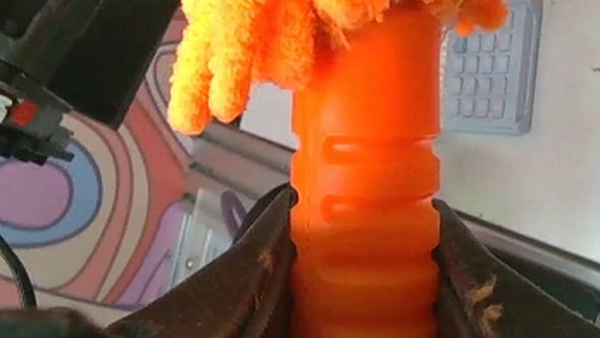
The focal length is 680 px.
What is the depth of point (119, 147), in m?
0.590
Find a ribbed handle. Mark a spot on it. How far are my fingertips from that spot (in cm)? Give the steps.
Where the fingertips would meet: at (368, 211), depth ≈ 14.9 cm
Ribbed handle: at (368, 111), depth ≈ 10.3 cm
Ahead = object depth − fingertip depth = 10.3 − 14.9 = -4.6 cm
Right of the fingertips ≈ 0.0 cm
Down from the fingertips ≈ -2.0 cm
Straight-line distance = √(ahead² + right² + down²) = √((-4.6)² + 0.0² + (-2.0)²) = 5.0 cm
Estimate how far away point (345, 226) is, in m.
0.104
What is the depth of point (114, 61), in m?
0.267
